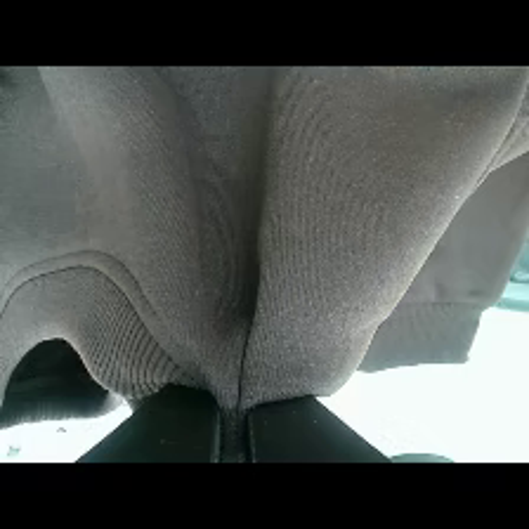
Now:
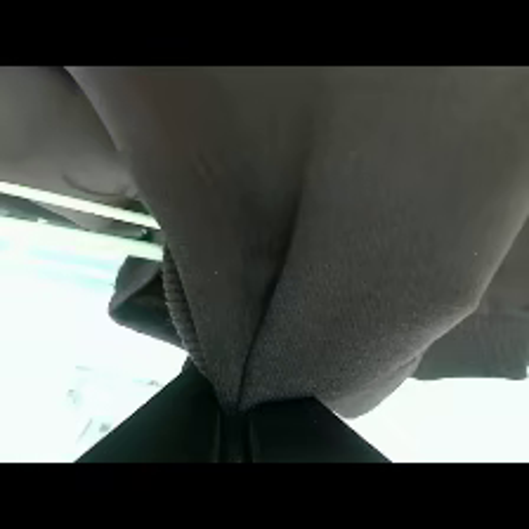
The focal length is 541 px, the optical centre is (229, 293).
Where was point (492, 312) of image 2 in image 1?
[438, 298]
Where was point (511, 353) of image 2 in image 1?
[454, 337]
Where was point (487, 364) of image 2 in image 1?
[432, 350]
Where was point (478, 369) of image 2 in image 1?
[423, 356]
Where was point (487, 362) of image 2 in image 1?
[432, 348]
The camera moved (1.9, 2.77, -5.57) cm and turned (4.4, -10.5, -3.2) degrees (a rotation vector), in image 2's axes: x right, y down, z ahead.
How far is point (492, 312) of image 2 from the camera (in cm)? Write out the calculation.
Same point in image 1: (438, 298)
Lens distortion: small
Without the rotation = (438, 298) rotated by (-4.4, 10.5, 3.2) degrees = (562, 358)
Parallax in x = 562 - 492 = 70 px
Pixels from centre = 562 - 229 = 333 px
Depth = (focal length · move right - pixels from centre · move ahead) / parallax = (541 · 1.9 - 333 · (-5.57)) / 70 = (1027.9 - (-1854.81)) / 70 = 2882.71 / 70 = 41.2 cm
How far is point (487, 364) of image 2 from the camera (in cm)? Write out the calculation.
Same point in image 1: (432, 350)
Lens distortion: small
Without the rotation = (432, 350) rotated by (-4.4, 10.5, 3.2) degrees = (553, 415)
Parallax in x = 553 - 487 = 66 px
Pixels from centre = 553 - 229 = 324 px
Depth = (focal length · move right - pixels from centre · move ahead) / parallax = (541 · 1.9 - 324 · (-5.57)) / 66 = (1027.9 - (-1804.68)) / 66 = 2832.58 / 66 = 42.9 cm
